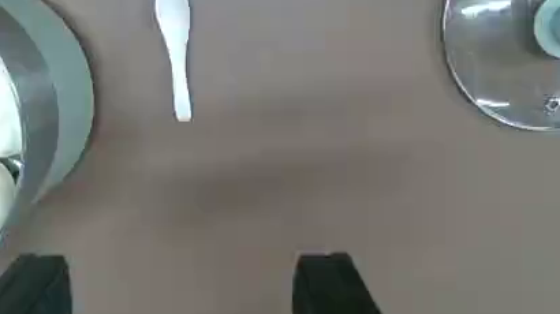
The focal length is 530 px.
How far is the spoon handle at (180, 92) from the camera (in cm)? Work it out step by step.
Real span ≈ 8.4 cm
Edge pixels: (177, 44), (183, 120)
Span in the image = sqrt((183 - 177)^2 + (120 - 44)^2) = 76 px
Depth = focal length * real span / span in the image = 530 * 8.4 / 76 = 58.6 cm
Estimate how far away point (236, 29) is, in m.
0.572
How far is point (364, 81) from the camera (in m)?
0.580
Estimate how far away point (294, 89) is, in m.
0.582
